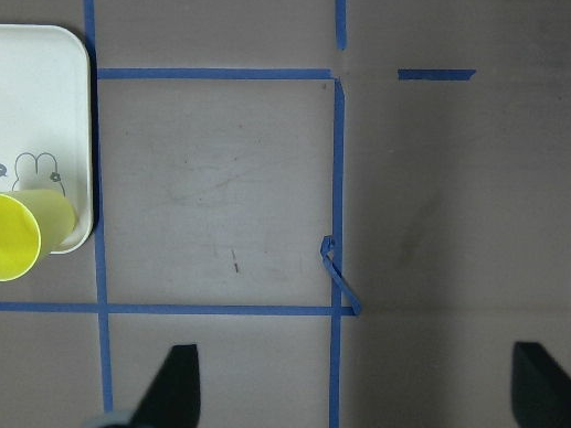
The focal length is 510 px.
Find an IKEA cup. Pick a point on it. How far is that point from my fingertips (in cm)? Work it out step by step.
Where the fingertips would meet: pixel (358, 348), depth: about 16.0 cm
IKEA cup: pixel (12, 228), depth: about 48.3 cm
Ahead = object depth - fingertip depth = 48.3 - 16.0 = 32.3 cm
Right of the fingertips: about -30.3 cm
Down from the fingertips: about 0.4 cm
Distance = sqrt(ahead^2 + right^2 + down^2) = sqrt(32.3^2 + (-30.3)^2 + 0.4^2) = 44.3 cm
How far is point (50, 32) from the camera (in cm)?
48.5
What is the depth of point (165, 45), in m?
0.489
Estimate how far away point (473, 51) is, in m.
0.486
